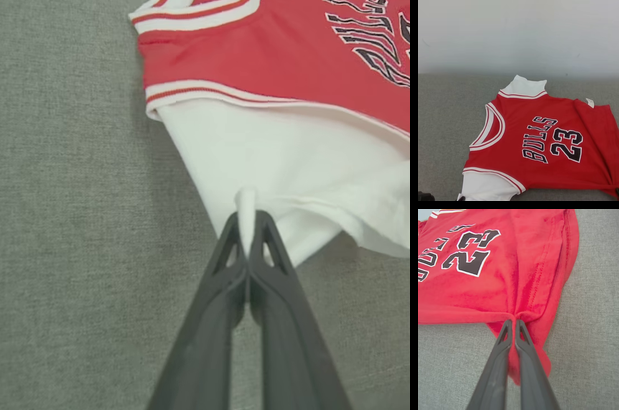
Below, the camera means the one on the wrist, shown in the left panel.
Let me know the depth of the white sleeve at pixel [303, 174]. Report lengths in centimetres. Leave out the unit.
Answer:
14.6
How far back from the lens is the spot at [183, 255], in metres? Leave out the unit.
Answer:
0.159
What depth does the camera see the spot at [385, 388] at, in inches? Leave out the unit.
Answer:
7.0
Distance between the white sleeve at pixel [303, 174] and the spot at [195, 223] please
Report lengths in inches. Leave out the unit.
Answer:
2.1
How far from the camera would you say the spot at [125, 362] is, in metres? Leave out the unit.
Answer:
0.144
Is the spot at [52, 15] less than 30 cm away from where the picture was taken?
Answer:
yes
